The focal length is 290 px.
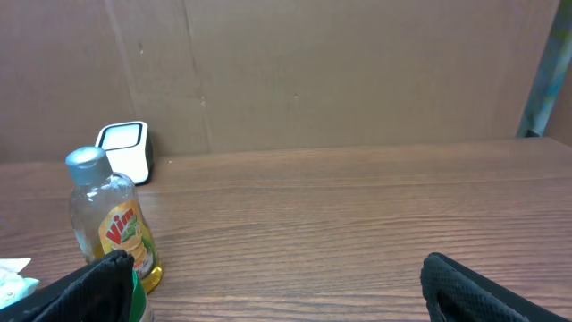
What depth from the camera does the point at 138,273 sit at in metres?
0.30

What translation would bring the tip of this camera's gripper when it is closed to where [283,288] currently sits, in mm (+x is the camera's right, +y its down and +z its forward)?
(0, 102, 212)

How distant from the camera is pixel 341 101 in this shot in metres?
0.59

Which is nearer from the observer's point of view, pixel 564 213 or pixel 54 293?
pixel 54 293

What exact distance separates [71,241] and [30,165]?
1.261 feet

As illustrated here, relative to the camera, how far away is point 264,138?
0.63 meters

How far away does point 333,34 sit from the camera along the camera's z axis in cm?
53.6

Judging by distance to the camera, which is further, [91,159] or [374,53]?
[374,53]

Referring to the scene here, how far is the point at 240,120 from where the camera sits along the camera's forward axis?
614 millimetres

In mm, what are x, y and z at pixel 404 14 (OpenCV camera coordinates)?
(219, -262, 520)

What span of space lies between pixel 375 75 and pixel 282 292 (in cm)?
44.2

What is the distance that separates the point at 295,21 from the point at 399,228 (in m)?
0.40

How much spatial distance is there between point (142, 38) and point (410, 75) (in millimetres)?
521

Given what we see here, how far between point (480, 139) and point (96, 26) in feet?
2.65

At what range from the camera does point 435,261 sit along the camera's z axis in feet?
0.29

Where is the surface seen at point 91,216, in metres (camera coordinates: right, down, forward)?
(-0.170, 0.051, 0.255)

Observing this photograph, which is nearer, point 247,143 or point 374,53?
point 374,53

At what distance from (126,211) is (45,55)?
0.50m

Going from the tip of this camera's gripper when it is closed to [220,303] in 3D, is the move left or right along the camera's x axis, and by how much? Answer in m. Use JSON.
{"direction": "left", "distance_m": 0.064}

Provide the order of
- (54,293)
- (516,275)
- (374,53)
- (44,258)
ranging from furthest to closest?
(374,53)
(44,258)
(516,275)
(54,293)

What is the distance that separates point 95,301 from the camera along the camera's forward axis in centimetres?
7.4

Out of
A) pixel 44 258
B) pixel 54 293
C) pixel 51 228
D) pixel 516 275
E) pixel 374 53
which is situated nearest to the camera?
pixel 54 293

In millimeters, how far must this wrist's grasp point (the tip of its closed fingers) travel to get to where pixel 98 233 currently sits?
236

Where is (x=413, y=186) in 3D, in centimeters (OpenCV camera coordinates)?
(21.2, 4.3, 47.2)

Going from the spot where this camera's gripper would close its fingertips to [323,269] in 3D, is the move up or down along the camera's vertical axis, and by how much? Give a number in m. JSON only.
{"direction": "down", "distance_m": 0.089}

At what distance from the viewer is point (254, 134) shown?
2.059 ft

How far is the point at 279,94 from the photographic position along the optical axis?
1.928 ft
